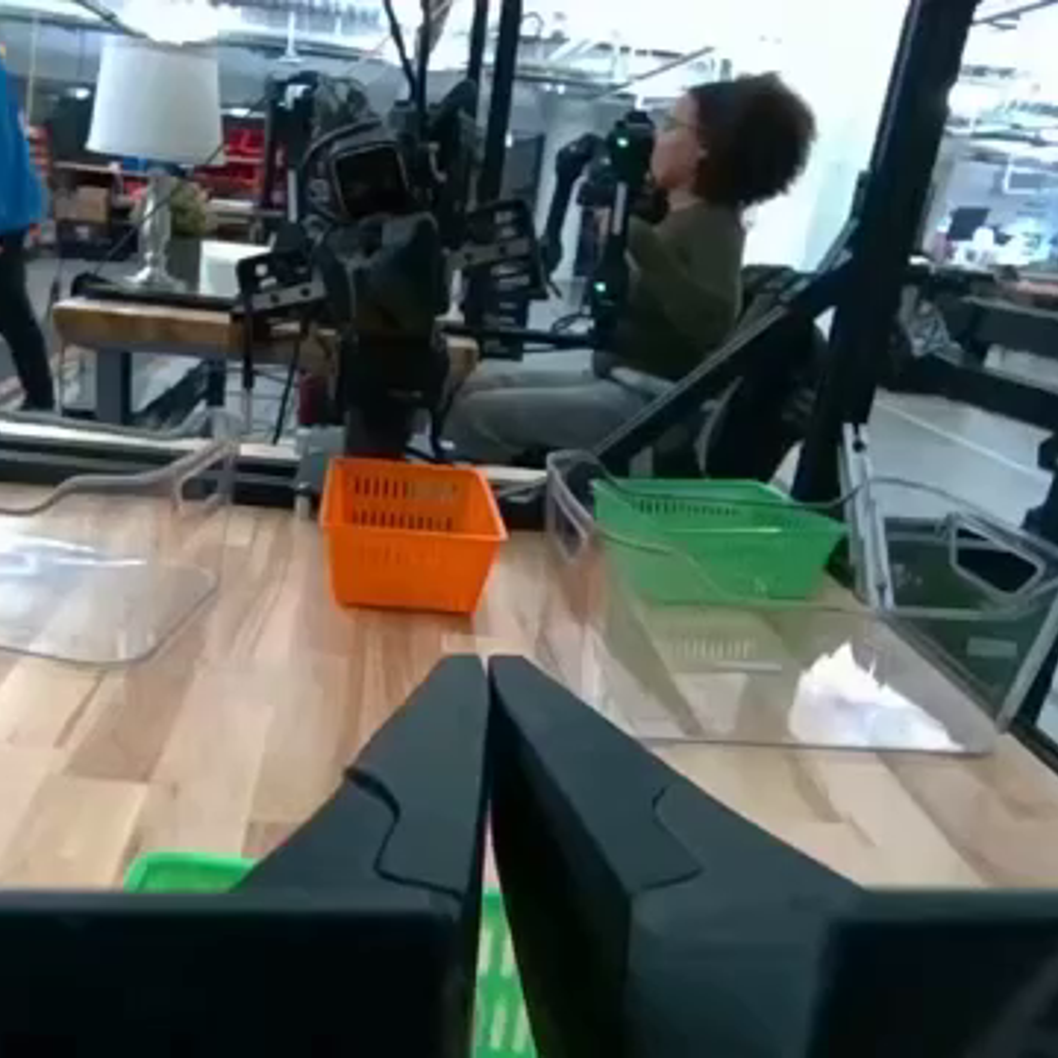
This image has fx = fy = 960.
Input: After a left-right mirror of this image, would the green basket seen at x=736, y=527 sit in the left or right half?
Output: Left.
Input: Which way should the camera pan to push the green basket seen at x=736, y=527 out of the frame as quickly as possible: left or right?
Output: Left.
